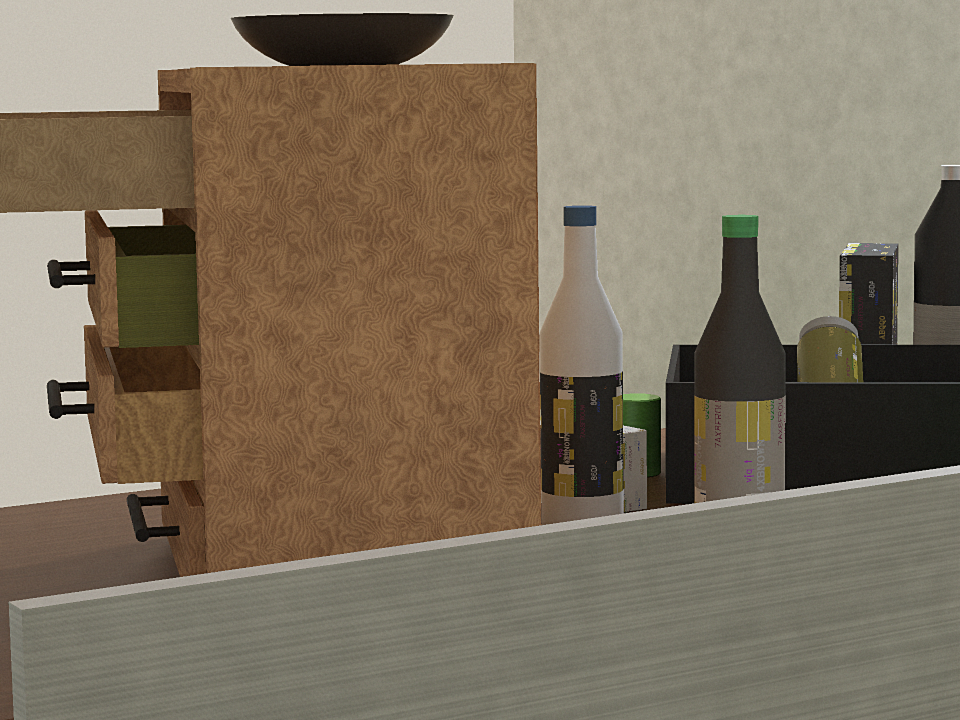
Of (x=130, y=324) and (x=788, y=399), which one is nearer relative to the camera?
(x=130, y=324)

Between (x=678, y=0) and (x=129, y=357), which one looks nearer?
(x=129, y=357)

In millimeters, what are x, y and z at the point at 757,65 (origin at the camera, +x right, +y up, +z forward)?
(883, 938, 6761)

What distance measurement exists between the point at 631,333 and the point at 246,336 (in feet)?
19.004

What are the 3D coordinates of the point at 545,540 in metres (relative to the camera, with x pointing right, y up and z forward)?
(0.038, -0.106, 1.243)

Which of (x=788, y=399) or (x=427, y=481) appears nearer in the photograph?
(x=427, y=481)

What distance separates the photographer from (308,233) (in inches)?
61.76

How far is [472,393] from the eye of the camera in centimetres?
161.0

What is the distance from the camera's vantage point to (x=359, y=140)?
61.73 inches

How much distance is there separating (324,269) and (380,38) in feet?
0.674

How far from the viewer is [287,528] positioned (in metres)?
1.593

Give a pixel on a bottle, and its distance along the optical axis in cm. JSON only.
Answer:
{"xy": [739, 381], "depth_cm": 175.3}

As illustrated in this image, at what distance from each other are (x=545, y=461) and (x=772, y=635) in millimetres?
620

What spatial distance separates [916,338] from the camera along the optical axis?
2435 millimetres

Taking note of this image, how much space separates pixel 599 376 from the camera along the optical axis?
1914mm

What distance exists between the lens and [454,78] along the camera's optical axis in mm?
1577

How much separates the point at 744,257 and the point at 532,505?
0.296 m

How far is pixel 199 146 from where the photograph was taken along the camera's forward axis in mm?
1544
